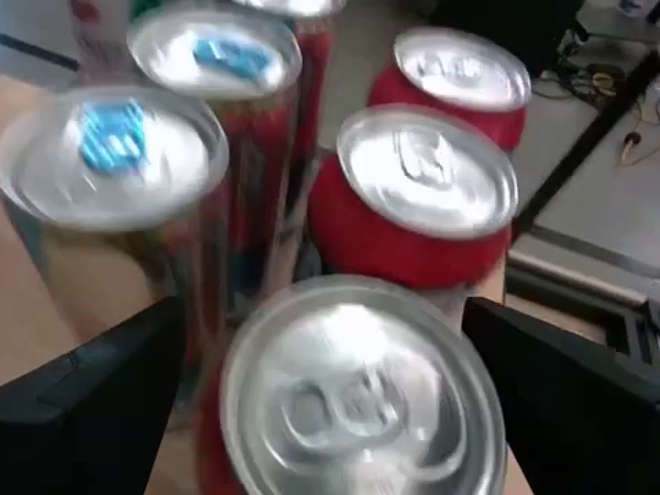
What's the 3D distance the point at x=461, y=417 to the point at x=307, y=316? In cm, please. A rough figure will do. Don't use digits.

Three centimetres.

How far do you reckon the point at x=162, y=211 is from the point at x=492, y=154? In cm, please. A rough figure will do. Don't use digits.

Eleven centimetres.

The point at x=492, y=154 or the point at x=239, y=362: which one is farther away from the camera?

The point at x=492, y=154.

distance camera the point at x=307, y=316
In cm, please. A rough figure will do. Don't use digits.

Nine centimetres.

From where this photo was taken, how far away is the point at x=162, y=211? In cm, please. A rough figure will do. Don't use digits.

Nine centimetres.

